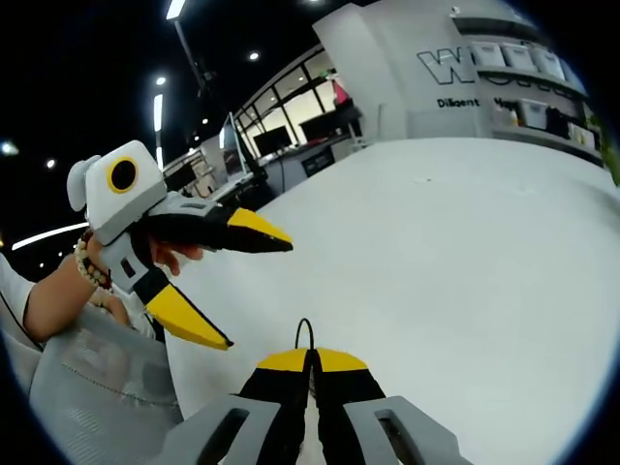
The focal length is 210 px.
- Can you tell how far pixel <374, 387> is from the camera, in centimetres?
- about 6.1cm
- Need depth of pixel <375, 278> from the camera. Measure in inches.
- about 8.9in
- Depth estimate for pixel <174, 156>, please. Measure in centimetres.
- about 380.1cm
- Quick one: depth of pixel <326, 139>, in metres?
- about 2.121m
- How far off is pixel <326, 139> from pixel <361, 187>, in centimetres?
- about 197.4cm
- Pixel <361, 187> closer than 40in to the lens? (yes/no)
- yes
